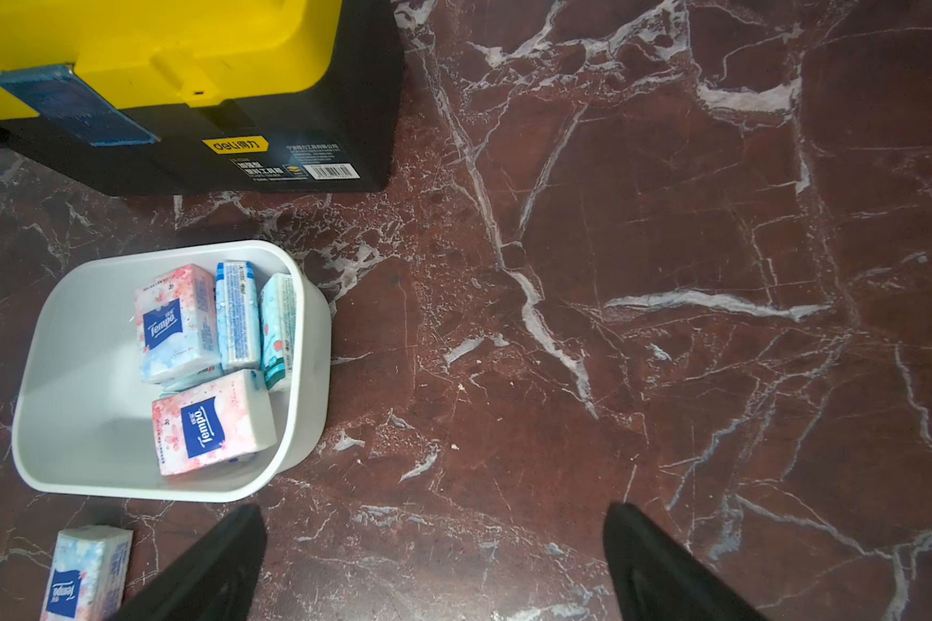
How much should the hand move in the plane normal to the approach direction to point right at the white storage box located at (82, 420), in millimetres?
Left 307 mm, then down 129 mm.

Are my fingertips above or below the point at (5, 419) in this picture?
Below.

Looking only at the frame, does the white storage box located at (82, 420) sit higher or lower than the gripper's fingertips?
Higher.

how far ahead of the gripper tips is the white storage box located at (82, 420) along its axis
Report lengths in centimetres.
Around 17.8 cm.

